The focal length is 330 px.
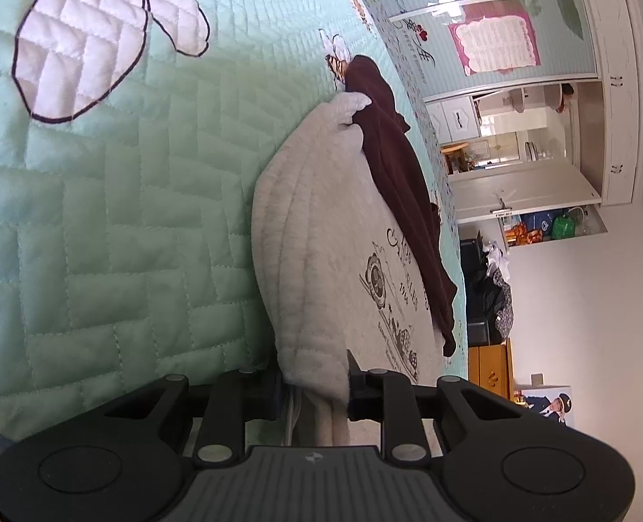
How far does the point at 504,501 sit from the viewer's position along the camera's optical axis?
0.130ft

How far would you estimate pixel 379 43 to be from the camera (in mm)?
650

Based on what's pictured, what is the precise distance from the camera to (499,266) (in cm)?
231.9

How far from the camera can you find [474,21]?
5.909 ft

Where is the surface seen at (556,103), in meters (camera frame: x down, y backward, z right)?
(-1.518, -2.273, 2.210)

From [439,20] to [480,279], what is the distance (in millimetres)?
1978

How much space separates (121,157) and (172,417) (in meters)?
0.080

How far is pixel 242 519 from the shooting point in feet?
0.131

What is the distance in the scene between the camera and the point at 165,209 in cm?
10.5

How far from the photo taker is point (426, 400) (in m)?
0.092

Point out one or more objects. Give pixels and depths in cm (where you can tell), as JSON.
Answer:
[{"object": "folded white fleece garment", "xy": [331, 238]}, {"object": "dark brown garment", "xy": [397, 172]}, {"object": "wardrobe", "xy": [507, 40], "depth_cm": 181.7}, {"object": "mint quilted bedspread", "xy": [110, 217], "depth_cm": 8.5}]

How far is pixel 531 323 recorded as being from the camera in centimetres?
227.1

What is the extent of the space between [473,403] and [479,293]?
2334 mm

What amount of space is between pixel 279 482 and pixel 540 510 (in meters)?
0.048

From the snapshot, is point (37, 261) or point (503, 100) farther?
point (503, 100)

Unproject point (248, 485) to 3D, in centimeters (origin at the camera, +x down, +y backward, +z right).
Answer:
(4.0, -4.8, -1.3)

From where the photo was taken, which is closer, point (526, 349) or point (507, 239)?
point (526, 349)

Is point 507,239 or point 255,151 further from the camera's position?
point 507,239
